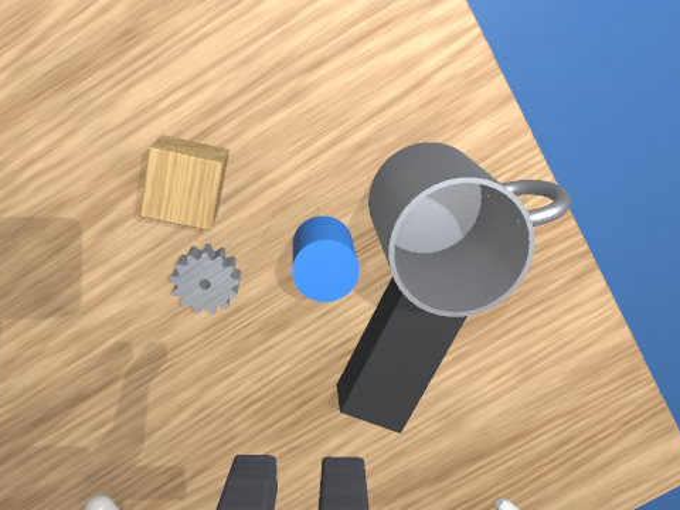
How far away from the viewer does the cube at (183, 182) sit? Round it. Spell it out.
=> thirty-nine centimetres
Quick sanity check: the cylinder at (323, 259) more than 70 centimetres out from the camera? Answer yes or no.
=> no
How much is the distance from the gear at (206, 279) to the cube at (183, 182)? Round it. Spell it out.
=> nine centimetres
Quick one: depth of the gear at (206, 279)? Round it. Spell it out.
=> forty-six centimetres
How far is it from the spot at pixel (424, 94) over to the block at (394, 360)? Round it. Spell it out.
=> eighteen centimetres
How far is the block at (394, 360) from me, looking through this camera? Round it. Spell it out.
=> forty-five centimetres
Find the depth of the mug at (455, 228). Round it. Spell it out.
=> forty-six centimetres
